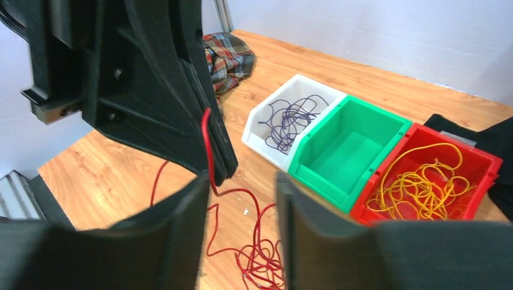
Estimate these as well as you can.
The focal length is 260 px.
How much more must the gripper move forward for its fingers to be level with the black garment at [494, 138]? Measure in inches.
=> 6.6 in.
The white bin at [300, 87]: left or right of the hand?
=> Right.
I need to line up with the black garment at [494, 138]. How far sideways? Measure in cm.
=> 35.6 cm to the right.
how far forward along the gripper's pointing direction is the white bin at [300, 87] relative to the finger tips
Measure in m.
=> 0.358 m.
